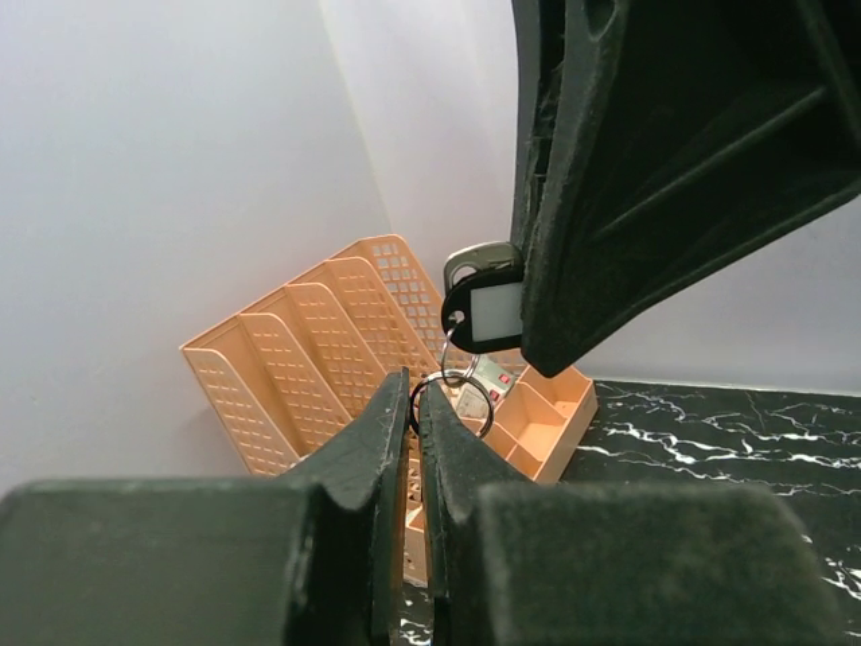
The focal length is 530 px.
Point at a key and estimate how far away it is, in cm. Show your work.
Pixel: (482, 302)
Edges: (482, 245), (482, 353)
Span in the image = 353 − 245 = 108 px
True span ≈ 2.7 cm
Depth = focal length × true span / span in the image = 530 × 2.7 / 108 = 13.2 cm
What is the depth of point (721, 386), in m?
0.66
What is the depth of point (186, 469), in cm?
65.1
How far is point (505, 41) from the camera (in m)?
0.65
